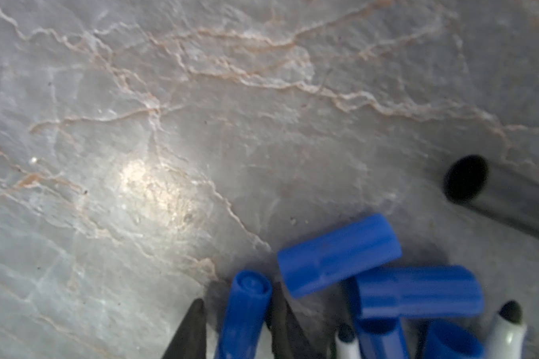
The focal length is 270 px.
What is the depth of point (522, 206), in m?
0.069
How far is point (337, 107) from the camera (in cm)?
8.1
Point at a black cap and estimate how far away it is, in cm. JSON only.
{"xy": [521, 202], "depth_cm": 6.9}
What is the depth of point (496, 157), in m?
0.079
